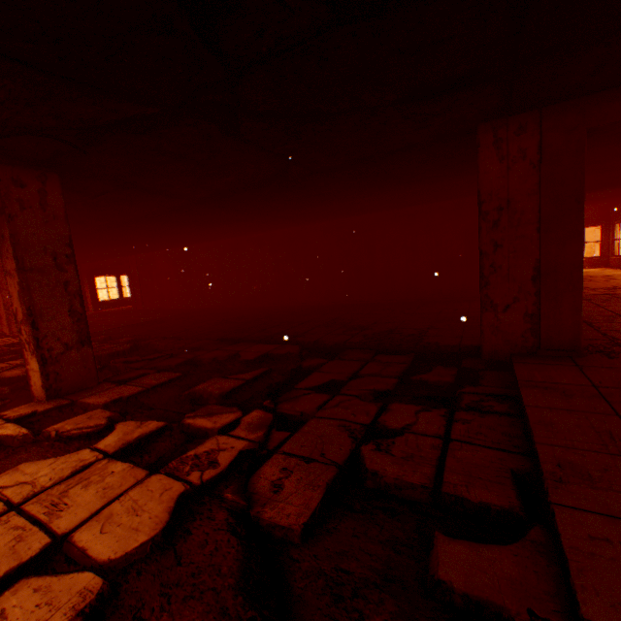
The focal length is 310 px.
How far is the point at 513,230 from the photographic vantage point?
3518mm

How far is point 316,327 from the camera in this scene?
21.3ft

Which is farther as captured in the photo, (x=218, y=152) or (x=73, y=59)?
(x=218, y=152)

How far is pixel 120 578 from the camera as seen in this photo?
143 cm

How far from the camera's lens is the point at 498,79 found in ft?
8.58

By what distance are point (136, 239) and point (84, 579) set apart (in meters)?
10.0

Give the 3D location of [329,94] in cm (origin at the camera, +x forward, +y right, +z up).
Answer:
(263, 16, 183)

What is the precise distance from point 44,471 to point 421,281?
337 inches

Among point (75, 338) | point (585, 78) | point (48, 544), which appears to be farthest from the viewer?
point (75, 338)

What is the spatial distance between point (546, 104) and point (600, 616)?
403 centimetres

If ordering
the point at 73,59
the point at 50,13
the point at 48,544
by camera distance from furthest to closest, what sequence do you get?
1. the point at 73,59
2. the point at 48,544
3. the point at 50,13

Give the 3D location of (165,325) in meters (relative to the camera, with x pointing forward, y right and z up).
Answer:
(8.96, -4.19, -0.43)

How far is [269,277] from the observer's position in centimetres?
1134

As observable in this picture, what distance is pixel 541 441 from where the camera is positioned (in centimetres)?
197

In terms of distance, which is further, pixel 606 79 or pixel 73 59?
pixel 606 79

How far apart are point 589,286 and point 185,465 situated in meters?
10.9

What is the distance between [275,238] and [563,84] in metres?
8.89

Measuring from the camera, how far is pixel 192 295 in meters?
13.4

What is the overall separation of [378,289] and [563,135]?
21.0 feet

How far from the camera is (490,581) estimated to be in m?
1.26

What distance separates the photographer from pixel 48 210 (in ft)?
12.2

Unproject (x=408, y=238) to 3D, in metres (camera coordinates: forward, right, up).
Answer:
(8.83, 2.77, 2.06)

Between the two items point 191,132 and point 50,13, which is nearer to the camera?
point 50,13
